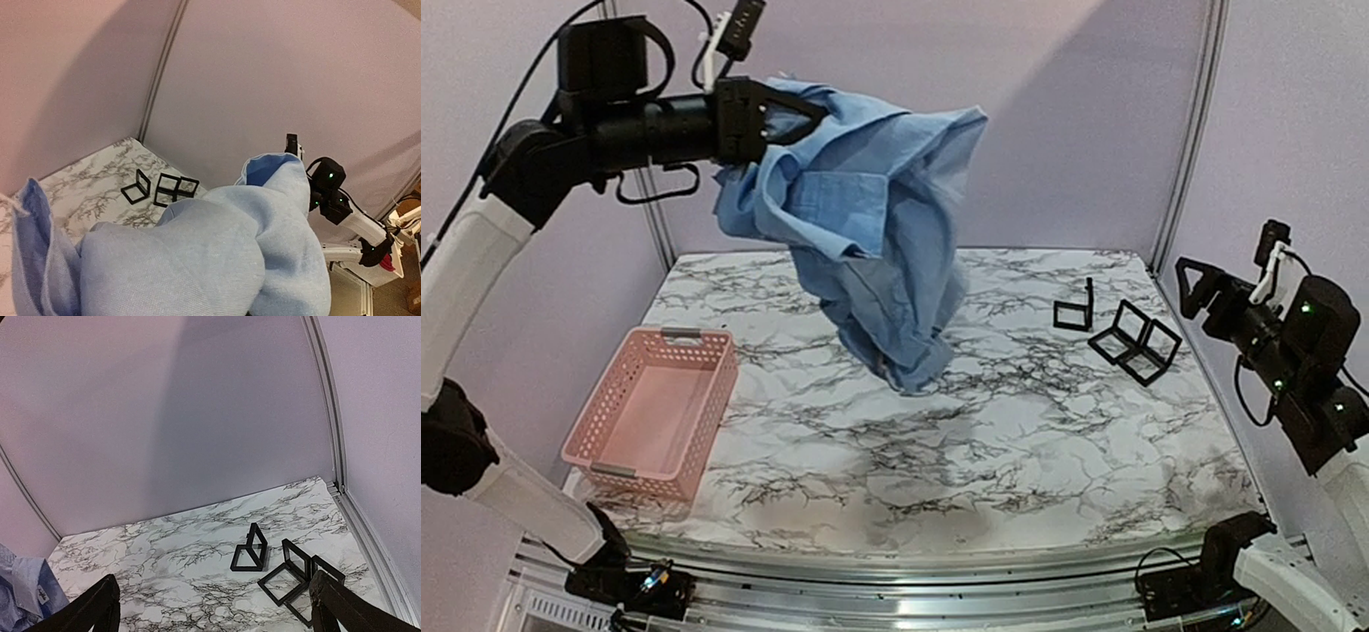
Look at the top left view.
1. Which has the larger distance to the camera, the spot at pixel <266, 111> or the corner post at <158, 72>?
the corner post at <158, 72>
2. Which has the larger distance to the camera, the spot at pixel <156, 194> or the spot at pixel <78, 226>?
the spot at pixel <156, 194>
3. Which has the larger distance to the camera, the spot at pixel <123, 191> or the spot at pixel <349, 49>?
the spot at pixel <123, 191>
4. Which has the larger distance to the camera, the spot at pixel <386, 236> or the spot at pixel <355, 182>?
the spot at pixel <355, 182>
5. Say how far the corner post at <158, 72> is from the spot at pixel <349, 49>. Answer in centimetres.
70.5 cm
